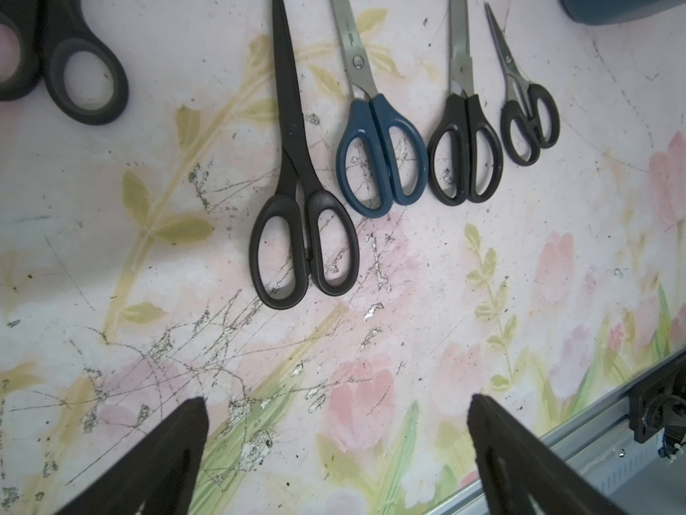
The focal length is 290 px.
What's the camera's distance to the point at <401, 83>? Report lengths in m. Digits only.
0.20

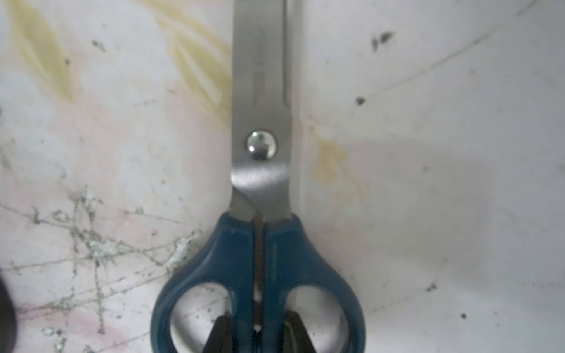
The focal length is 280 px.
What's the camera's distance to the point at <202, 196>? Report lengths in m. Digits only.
0.08

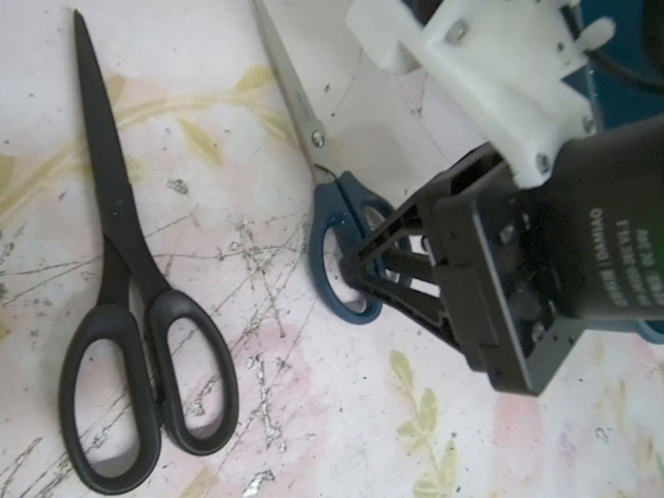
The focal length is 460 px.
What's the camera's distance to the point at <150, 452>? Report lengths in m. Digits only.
0.16

